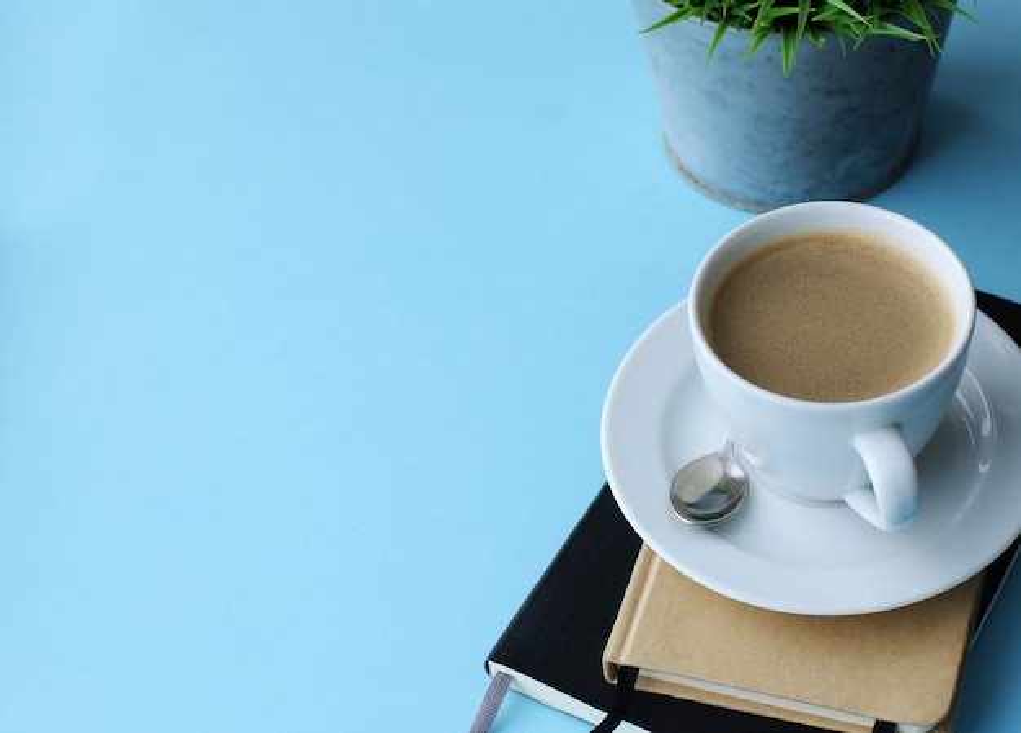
Estimate how far from the lens the spoon bowl is. Roughly is fine. Answer: 68 cm.
Does the cup handle lie farther from the camera than pixel (716, 64)? Yes or no? Answer: No.
the camera and the cup rim more than 40 cm apart? Yes or no? Answer: Yes.
Tell me which of pixel (449, 302) and pixel (700, 461) is more distant from the lens. Answer: Pixel (449, 302).
What's the camera depth reading for pixel (361, 472)? Roughly is fine. Answer: 81 cm.
How far from the spoon bowl seen at (710, 488) is the cup rim seen at (871, 211)? Roughly is fine. Answer: 11 cm.
